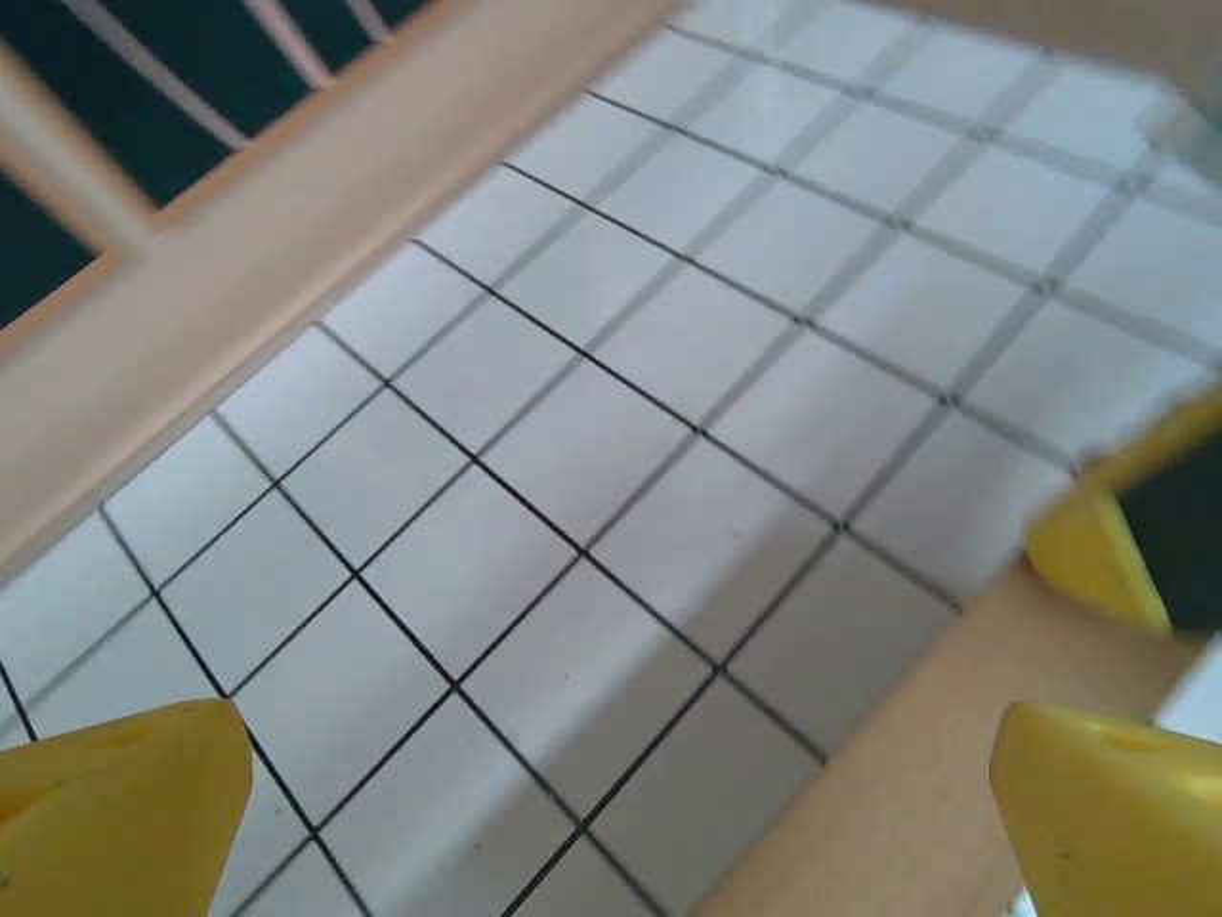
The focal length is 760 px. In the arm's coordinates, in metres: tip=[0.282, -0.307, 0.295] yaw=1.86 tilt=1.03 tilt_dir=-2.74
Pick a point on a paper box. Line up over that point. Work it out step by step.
Paper box: at (917, 765)
Going straight down, the gripper lands at: (737, 880)
Gap right in the image ≈ 0.056 m
Gap up in the image ≈ 0.016 m
Image right, in the arm's axes = (cos(yaw), sin(yaw)) = (cos(1.86), sin(1.86)) = (-0.285, 0.958)
Image up, in the arm's axes = (-sin(yaw), cos(yaw)) = (-0.958, -0.285)
Move = gap right × image right + gap up × image up = 0.056 × (-0.285, 0.958) + 0.016 × (-0.958, -0.285) = (-0.031, 0.049) m
New position = tip + move = (0.282, -0.307) + (-0.031, 0.049) = (0.251, -0.258) m
Length of the move = √((-0.031)² + 0.049²) = 0.058 m
Lined up already (within 0.02 m)? 0.058 ≥ 0.02, so no
